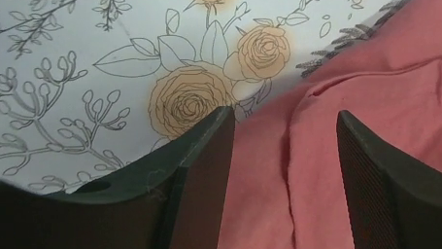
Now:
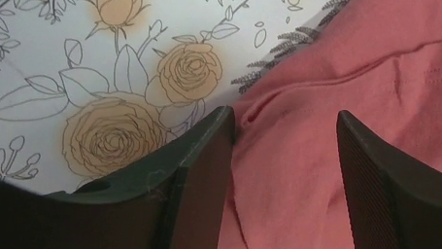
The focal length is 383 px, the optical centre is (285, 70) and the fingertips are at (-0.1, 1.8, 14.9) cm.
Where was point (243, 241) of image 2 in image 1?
[290, 215]
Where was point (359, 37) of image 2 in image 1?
[411, 38]
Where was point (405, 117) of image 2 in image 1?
out of view
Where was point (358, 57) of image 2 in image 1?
[408, 56]
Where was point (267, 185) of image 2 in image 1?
[317, 163]
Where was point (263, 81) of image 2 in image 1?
[323, 68]
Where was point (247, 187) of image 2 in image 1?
[300, 162]
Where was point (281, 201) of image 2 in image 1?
[327, 181]
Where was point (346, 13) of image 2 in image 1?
[401, 15]
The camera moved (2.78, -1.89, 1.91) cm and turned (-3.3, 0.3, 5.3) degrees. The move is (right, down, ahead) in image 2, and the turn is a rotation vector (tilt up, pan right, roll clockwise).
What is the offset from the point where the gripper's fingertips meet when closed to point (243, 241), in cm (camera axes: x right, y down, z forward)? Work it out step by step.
Match in image 1: (290, 215)
Lens distortion: small
With the camera's turn undone = (290, 215) rotated by (3.3, -0.3, -5.3) degrees = (300, 189)
Parallax in x = 300 - 243 = 57 px
Pixels from centre = 300 - 285 = 15 px
Depth = (focal length * move right - pixels from centre * move ahead) / parallax = (383 * 2.78 - 15 * 1.91) / 57 = (1064.74 - 28.65) / 57 = 1036.09 / 57 = 18.2 cm
Right of the camera = (x - centre x) * depth / focal length = (243 - 285) * 18.2 / 383 = -2.0 cm
Down from the camera = (y - centre y) * depth / focal length = (241 - 70) * 18.2 / 383 = 8.1 cm
Offset = (right, down, depth) - fingertips = (-2.0, 8.1, 18.2) - (-0.1, 1.8, 14.9) = (-1.9, 6.3, 3.3) cm
Would the fingertips close on that exact spot? no
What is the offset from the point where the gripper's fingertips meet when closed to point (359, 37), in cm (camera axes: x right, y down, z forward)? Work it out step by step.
Match in image 1: (411, 38)
Lens distortion: small
With the camera's turn undone = (411, 38) rotated by (3.3, -0.3, -5.3) degrees = (405, 4)
Parallax in x = 405 - 359 = 46 px
Pixels from centre = 405 - 285 = 120 px
Depth = (focal length * move right - pixels from centre * move ahead) / parallax = (383 * 2.78 - 120 * 1.91) / 46 = (1064.74 - 229.2) / 46 = 835.54 / 46 = 18.2 cm
Right of the camera = (x - centre x) * depth / focal length = (359 - 285) * 18.2 / 383 = 3.5 cm
Down from the camera = (y - centre y) * depth / focal length = (37 - 70) * 18.2 / 383 = -1.6 cm
Offset = (right, down, depth) - fingertips = (3.5, -1.6, 18.2) - (-0.1, 1.8, 14.9) = (3.6, -3.4, 3.3) cm
Would the fingertips close on that exact spot? no
